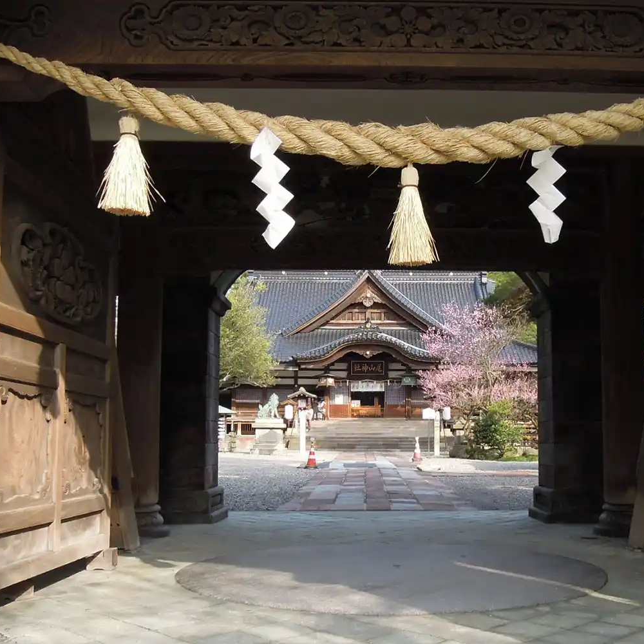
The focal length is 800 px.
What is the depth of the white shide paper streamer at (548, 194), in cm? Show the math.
Opposite edges: (547, 148), (547, 243)
True size: about 37.5 cm
Size in pixels = 243 - 148 = 95 px
Depth = focal length * true size / size in pixels = 800 * 37.5 / 95 = 315.8 cm
